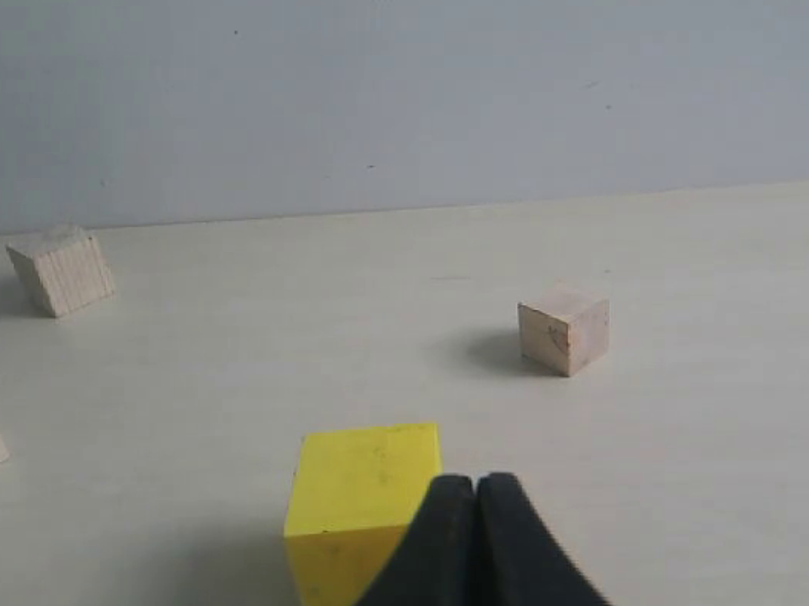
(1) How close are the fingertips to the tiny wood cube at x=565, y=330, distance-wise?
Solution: ~32.6cm
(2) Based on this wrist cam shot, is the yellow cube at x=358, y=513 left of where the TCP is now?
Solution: Yes
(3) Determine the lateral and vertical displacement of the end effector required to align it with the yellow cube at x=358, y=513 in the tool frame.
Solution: 4.1cm left, then 9.9cm down
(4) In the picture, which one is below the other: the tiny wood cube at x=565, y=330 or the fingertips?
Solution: The fingertips
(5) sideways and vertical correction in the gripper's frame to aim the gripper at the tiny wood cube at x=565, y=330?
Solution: 6.0cm right, then 8.5cm down
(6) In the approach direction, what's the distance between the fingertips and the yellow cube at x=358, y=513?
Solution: ~15.0cm
